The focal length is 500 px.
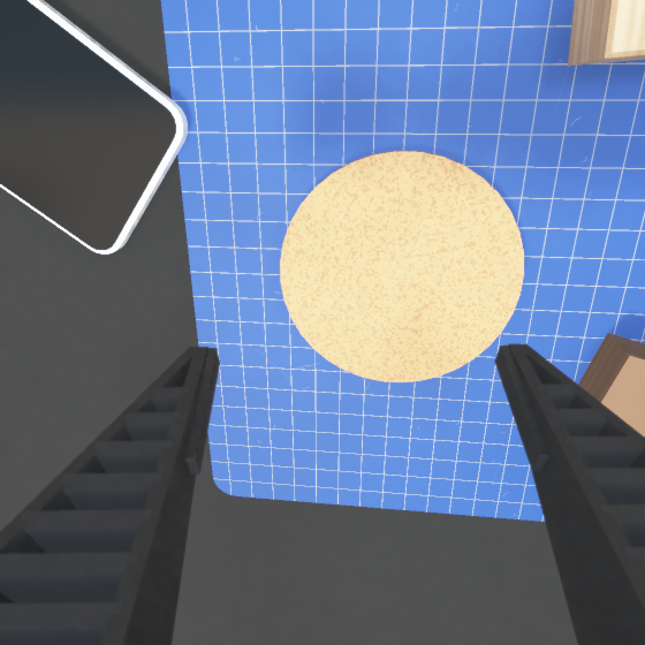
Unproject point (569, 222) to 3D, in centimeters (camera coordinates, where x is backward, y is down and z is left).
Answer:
(-19.5, -3.9, -9.6)

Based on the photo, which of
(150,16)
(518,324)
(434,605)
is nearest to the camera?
(150,16)

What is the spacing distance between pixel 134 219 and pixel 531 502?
0.748 ft

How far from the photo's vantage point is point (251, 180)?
7.96 inches

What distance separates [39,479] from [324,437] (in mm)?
166

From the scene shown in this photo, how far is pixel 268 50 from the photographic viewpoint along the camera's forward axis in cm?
18.3

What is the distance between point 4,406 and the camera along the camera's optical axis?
263 mm

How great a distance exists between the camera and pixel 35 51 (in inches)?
7.26

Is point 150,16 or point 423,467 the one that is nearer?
point 150,16

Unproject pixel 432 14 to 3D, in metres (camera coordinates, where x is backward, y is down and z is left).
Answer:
(-0.173, -0.106, -0.038)

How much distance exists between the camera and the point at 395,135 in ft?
0.622

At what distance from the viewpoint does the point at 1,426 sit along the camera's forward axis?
26.9cm

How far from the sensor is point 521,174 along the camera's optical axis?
0.623 ft

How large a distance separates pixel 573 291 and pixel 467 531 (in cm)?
13.6

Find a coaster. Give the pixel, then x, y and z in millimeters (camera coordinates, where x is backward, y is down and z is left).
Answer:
(402, 266), at (-205, -23, -33)

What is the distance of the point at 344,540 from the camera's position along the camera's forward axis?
0.274m

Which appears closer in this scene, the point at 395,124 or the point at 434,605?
the point at 395,124

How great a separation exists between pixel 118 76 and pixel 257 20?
0.055 meters
